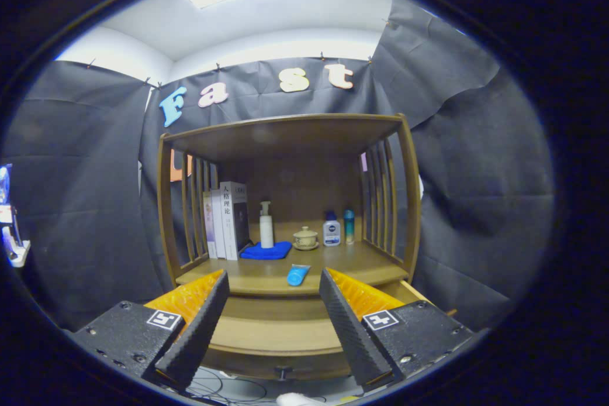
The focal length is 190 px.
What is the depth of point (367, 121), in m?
0.33
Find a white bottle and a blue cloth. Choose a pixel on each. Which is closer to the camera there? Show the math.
White bottle: pixel (331, 228), depth: about 61.8 cm
Blue cloth: pixel (256, 253), depth: about 55.0 cm
Compare the depths: 55.0 < 61.8
Answer: blue cloth
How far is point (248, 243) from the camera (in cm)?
65.4
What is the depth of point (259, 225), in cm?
68.6
